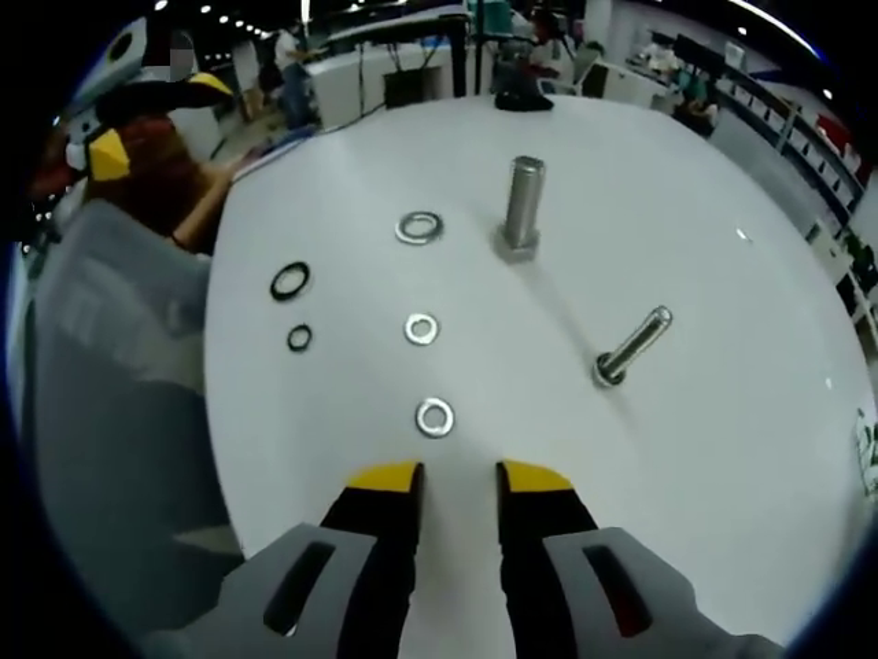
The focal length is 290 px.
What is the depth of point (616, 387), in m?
0.140
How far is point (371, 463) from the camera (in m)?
0.126
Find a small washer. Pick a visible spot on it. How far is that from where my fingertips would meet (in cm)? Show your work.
Where the fingertips would meet: pixel (457, 468), depth ≈ 12.5 cm
Small washer: pixel (431, 404), depth ≈ 14.0 cm
Ahead = object depth − fingertip depth = 14.0 − 12.5 = 1.5 cm
Right of the fingertips ≈ -1.3 cm
Down from the fingertips ≈ -2.8 cm
Straight-line distance = √(ahead² + right² + down²) = √(1.5² + (-1.3)² + (-2.8)²) = 3.4 cm
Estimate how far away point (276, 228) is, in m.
0.219
